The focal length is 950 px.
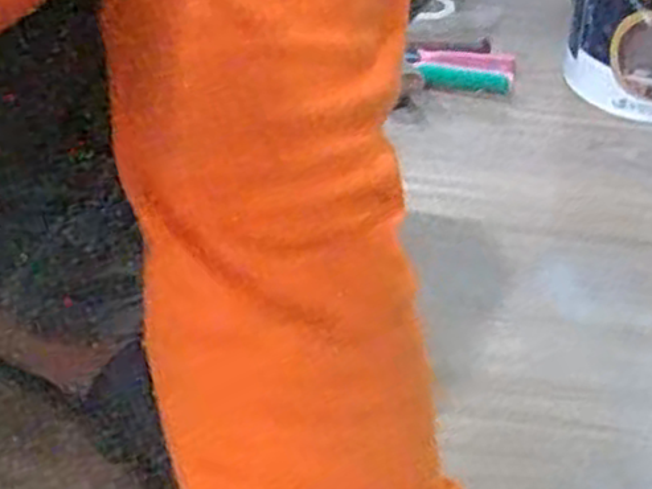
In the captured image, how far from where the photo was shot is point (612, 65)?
0.86 metres

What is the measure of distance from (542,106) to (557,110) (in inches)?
0.61

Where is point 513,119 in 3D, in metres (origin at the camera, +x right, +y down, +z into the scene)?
(0.179, -0.120, 0.897)

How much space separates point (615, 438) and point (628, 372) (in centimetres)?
6.2

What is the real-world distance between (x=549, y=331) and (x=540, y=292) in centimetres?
4.5

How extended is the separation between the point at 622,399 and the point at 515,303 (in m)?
0.11

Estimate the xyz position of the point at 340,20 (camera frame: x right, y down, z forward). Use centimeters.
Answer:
(0.5, -7.4, 31.5)

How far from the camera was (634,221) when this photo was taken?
0.79m

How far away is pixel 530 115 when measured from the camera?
0.90 meters

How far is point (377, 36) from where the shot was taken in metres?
0.32

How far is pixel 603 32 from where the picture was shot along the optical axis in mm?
857

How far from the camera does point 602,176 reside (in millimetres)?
839

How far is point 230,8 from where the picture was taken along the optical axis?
296mm

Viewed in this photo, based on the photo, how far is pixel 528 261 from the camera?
0.75 m

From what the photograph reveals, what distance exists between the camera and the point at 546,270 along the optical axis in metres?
0.75

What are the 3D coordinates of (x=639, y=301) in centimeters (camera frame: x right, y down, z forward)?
(24.3, 4.6, 72.2)
